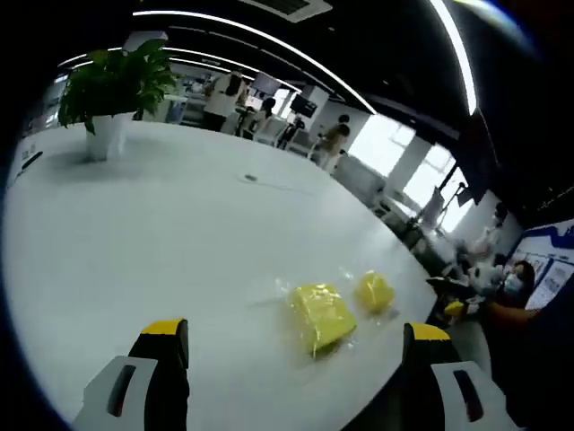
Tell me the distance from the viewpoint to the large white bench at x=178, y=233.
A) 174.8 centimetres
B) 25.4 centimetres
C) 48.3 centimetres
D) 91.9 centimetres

B

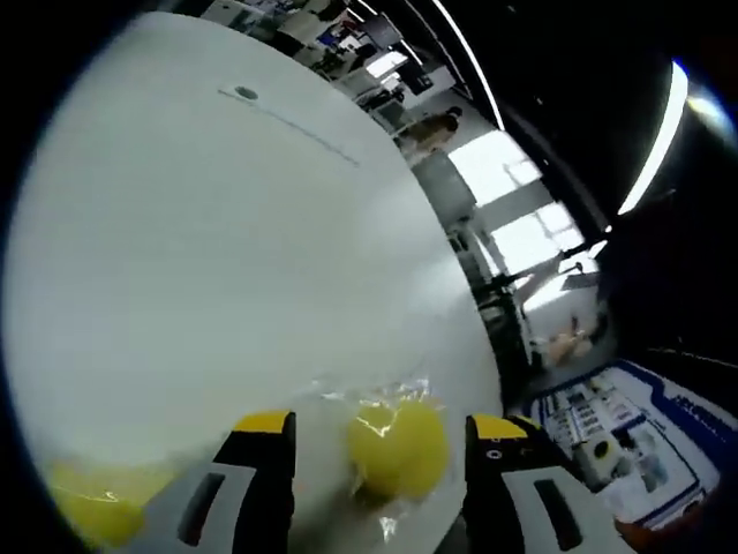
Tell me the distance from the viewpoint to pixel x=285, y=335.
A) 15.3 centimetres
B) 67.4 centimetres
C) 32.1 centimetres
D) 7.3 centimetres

A

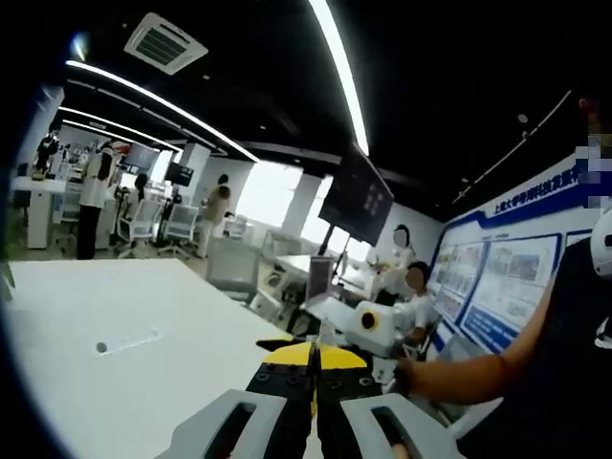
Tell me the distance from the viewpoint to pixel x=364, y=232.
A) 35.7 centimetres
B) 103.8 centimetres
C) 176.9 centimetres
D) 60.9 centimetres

B

